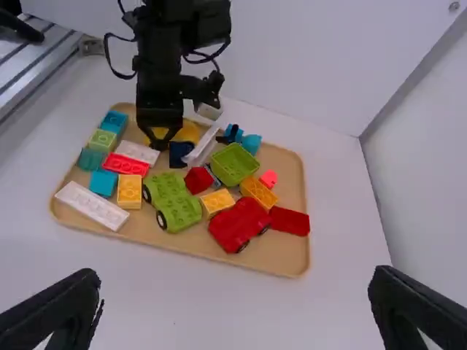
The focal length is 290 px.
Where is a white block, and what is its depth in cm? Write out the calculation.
Location: (74, 195)
Edge pixels: (86, 215), (97, 195)
Apparent size = sqrt((97 - 86)^2 + (215 - 195)^2) = 23 px
Physical size ≈ 3.2 cm
Distance from the camera = focal length * physical size / apparent size = 290 * 3.2 / 23 = 40.3 cm
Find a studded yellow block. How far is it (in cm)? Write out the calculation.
Location: (128, 193)
Edge pixels: (117, 191), (141, 191)
Apparent size = 141 - 117 = 24 px
Physical size ≈ 3.3 cm
Distance from the camera = focal length * physical size / apparent size = 290 * 3.3 / 24 = 39.9 cm
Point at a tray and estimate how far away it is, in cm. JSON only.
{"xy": [276, 253], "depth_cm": 43.7}
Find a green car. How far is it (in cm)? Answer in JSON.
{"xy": [179, 208], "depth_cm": 41.2}
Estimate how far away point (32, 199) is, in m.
0.38
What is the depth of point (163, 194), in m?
0.42
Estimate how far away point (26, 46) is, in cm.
52.4
